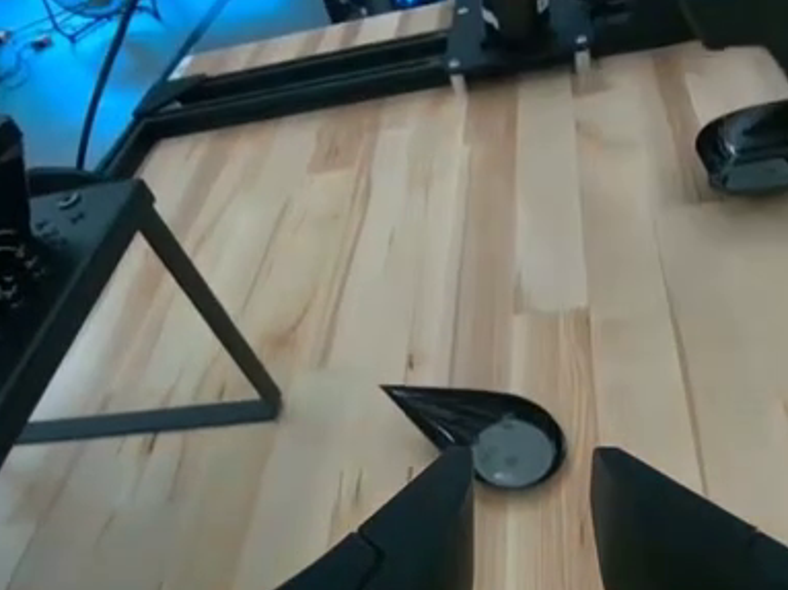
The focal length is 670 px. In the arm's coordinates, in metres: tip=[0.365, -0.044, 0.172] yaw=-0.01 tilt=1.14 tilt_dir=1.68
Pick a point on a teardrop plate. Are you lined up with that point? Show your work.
Teardrop plate: pixel (482, 430)
Going straight down, the gripper lands: below the image
Gap right in the image ≈ -0.048 m
Gap up in the image ≈ 0.143 m
Image right, in the arm's axes = (cos(yaw), sin(yaw)) = (cos(-0.01), sin(-0.01)) = (1.000, -0.010)
Image up, in the arm's axes = (-sin(yaw), cos(yaw)) = (0.010, 1.000)
Move = gap right × image right + gap up × image up = -0.048 × (1.000, -0.010) + 0.143 × (0.010, 1.000) = (-0.047, 0.143) m
Target = tip + move = (0.365, -0.044) + (-0.047, 0.143) = (0.318, 0.099) m
Length of the move = √((-0.047)² + 0.143²) = 0.151 m
Lined up (within 0.02 m)? 0.151 ≥ 0.02, so no
